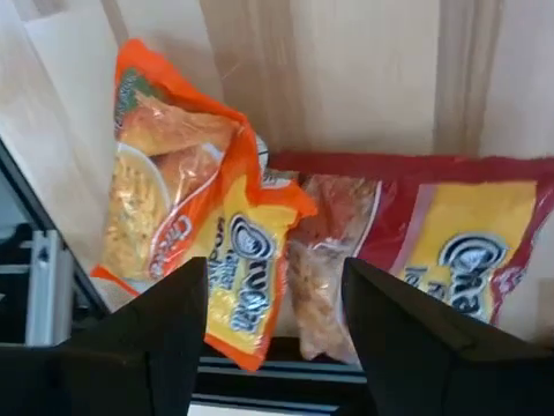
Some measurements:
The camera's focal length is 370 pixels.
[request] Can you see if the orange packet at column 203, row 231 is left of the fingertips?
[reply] yes
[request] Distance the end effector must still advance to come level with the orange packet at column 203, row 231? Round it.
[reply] about 5 centimeters
